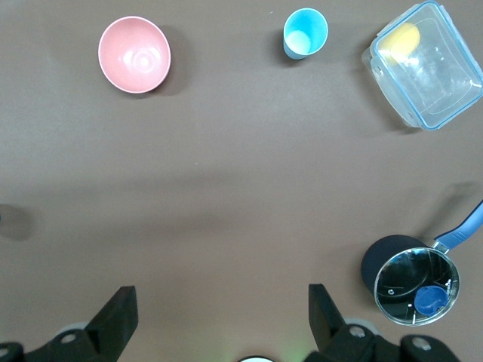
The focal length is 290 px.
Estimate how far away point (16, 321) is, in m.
0.700
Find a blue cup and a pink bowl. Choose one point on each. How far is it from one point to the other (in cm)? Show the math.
Blue cup: at (306, 29), depth ≈ 55.2 cm
Pink bowl: at (134, 54), depth ≈ 57.0 cm
Difference across the image ≈ 33.5 cm
Depth difference = 57.0 − 55.2 = 1.8 cm
Straight-line distance = √(difference across the image² + depth difference²) = √(33.5² + 1.8²) = 33.5 cm
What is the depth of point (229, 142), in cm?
61.4
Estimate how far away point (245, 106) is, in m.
0.600
